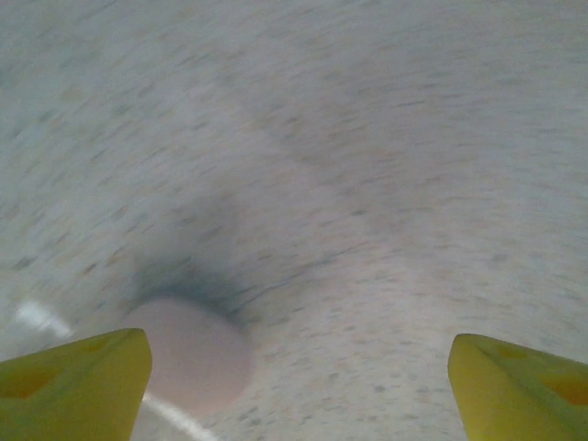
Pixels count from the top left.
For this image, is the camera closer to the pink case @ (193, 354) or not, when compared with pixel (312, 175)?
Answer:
yes
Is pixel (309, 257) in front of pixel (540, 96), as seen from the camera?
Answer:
yes
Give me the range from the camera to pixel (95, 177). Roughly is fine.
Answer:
16cm
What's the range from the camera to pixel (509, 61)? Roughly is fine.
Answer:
21cm
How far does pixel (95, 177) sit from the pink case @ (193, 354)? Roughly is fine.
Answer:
9cm
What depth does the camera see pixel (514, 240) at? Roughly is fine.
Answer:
21cm
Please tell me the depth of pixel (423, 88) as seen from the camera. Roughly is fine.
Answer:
20cm
